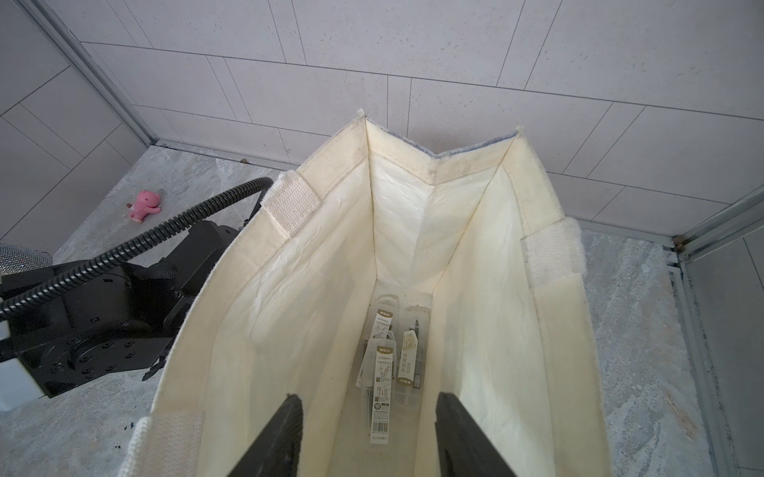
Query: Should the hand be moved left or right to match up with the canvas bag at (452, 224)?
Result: right
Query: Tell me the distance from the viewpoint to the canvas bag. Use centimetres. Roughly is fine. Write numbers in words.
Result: twenty-nine centimetres
